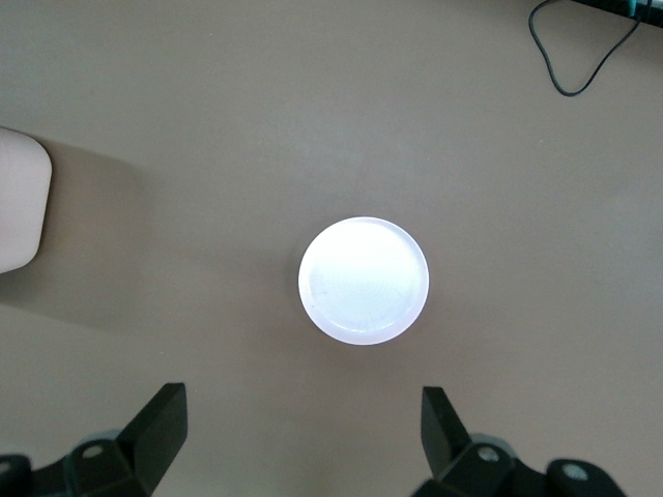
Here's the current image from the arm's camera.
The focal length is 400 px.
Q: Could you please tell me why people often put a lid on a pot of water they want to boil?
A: A lid keeps the heat in, so the water boils sooner.
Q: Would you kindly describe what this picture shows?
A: A bright white round object sits on a plain greyish surface, with two black gripper fingers at the bottom, part of a pale rounded object on the left and a dark cable at the top right.
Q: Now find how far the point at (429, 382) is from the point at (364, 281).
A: Just about 19 centimetres.
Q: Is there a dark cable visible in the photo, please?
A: Yes, there is.
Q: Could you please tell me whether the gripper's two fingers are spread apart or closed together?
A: Spread apart
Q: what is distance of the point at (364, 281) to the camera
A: That's 58 centimetres.
